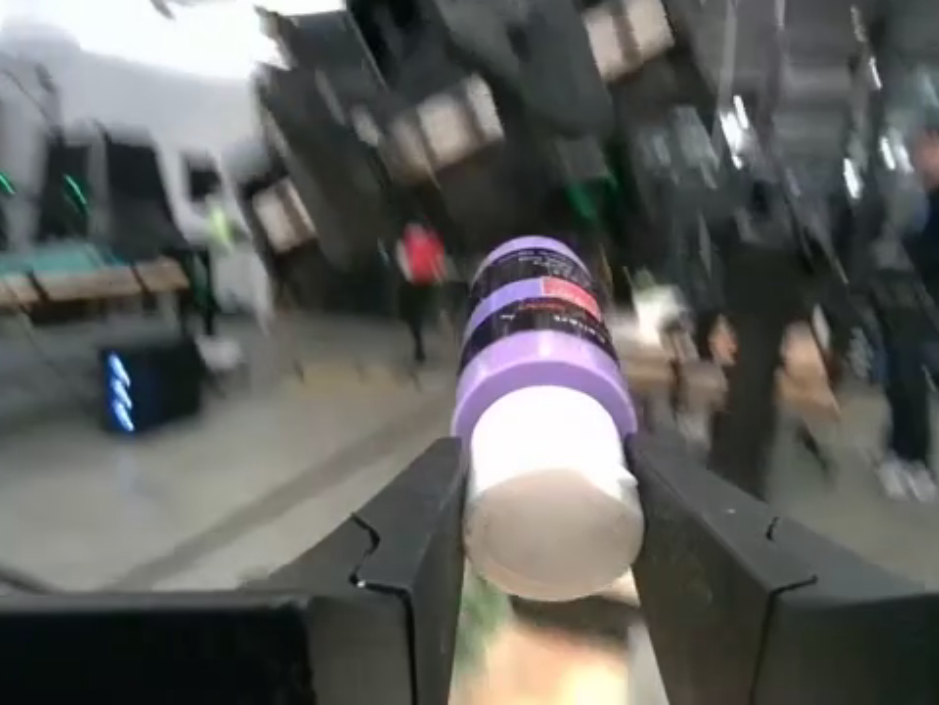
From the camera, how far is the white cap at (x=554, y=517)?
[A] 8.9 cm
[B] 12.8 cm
[A] 8.9 cm
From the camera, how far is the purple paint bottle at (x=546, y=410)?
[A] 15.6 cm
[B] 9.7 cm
[B] 9.7 cm
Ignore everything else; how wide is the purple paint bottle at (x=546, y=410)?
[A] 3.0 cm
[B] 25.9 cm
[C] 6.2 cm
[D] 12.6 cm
[A] 3.0 cm
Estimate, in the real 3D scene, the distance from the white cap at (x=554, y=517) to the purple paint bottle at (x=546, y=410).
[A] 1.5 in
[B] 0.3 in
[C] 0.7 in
[C] 0.7 in
